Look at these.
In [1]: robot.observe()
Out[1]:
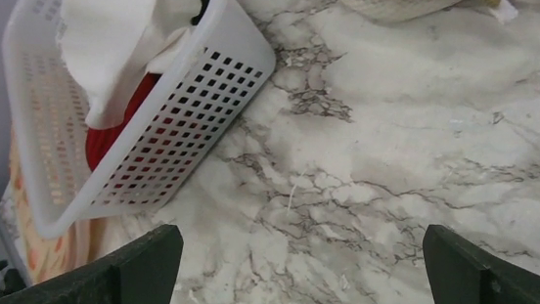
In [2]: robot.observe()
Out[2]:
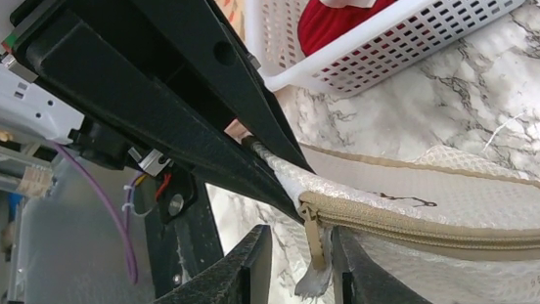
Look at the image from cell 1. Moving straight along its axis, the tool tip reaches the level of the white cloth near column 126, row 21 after 24.7 cm.
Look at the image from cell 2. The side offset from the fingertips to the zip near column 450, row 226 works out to 4.9 cm to the right.
